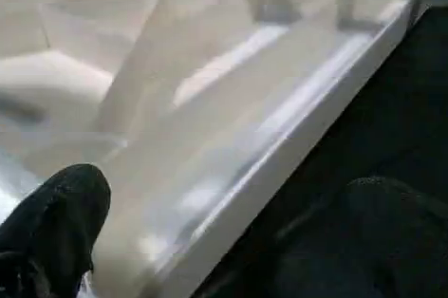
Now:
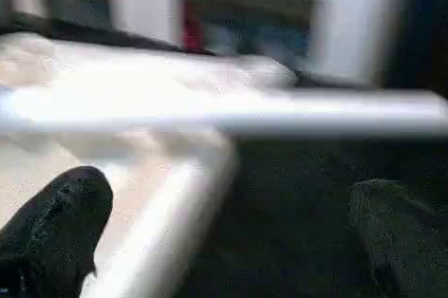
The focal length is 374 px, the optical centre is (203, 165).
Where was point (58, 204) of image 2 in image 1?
on the gripper
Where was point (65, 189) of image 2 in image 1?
on the gripper
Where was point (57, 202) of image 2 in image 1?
on the gripper
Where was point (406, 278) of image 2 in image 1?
on the gripper
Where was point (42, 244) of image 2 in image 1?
on the gripper
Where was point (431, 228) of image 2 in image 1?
on the gripper
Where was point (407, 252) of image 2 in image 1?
on the gripper
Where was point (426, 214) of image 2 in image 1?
on the gripper
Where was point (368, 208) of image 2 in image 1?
on the gripper
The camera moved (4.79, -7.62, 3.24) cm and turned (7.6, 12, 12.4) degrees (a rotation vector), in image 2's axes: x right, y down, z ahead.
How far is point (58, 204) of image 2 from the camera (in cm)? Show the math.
In image 1: it moves with the camera, so can't triangulate
Depth by eye ~ 7.3 cm
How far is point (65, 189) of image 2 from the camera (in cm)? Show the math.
In image 1: it moves with the camera, so can't triangulate
Depth by eye ~ 7.8 cm
